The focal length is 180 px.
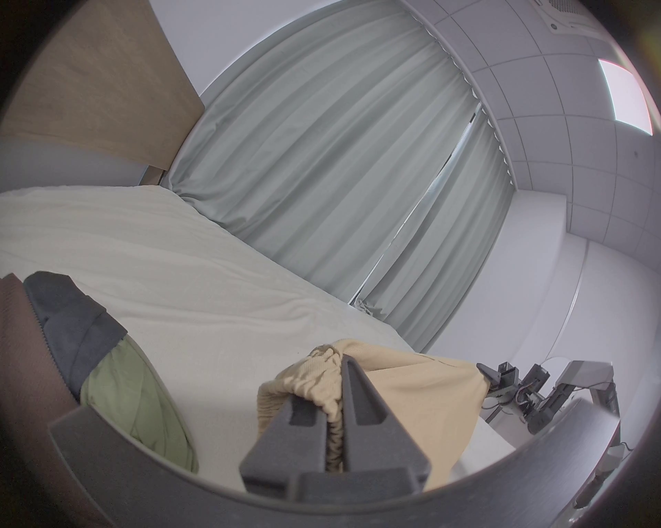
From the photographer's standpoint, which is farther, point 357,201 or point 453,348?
point 453,348

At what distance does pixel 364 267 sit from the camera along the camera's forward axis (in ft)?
4.132

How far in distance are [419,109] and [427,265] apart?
130.4 cm

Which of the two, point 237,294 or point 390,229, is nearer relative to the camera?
point 237,294

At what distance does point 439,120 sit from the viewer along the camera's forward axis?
3.535 feet

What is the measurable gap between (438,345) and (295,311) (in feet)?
6.466

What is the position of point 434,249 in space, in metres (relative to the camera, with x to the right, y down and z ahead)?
(0.896, -0.131, 1.396)

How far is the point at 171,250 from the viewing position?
0.363m

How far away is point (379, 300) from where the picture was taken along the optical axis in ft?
4.524

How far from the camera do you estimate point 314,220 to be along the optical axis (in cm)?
104.8

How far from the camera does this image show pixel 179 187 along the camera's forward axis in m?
0.712

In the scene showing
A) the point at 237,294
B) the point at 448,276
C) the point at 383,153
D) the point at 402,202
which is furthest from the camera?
the point at 448,276

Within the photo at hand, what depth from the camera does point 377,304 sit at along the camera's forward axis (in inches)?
54.45

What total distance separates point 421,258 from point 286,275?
109.0 centimetres

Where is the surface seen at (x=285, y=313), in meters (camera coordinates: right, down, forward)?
(-0.138, 0.151, 0.527)

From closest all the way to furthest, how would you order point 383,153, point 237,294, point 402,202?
point 237,294
point 383,153
point 402,202

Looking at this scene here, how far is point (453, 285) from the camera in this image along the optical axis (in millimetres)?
1642

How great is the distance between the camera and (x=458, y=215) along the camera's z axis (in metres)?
1.381

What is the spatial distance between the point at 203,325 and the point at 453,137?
1971 millimetres

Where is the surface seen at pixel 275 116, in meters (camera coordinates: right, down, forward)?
(-0.295, -0.801, 0.773)

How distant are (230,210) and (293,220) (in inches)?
14.12

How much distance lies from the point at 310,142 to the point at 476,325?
2305 mm

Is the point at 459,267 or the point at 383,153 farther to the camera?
the point at 459,267
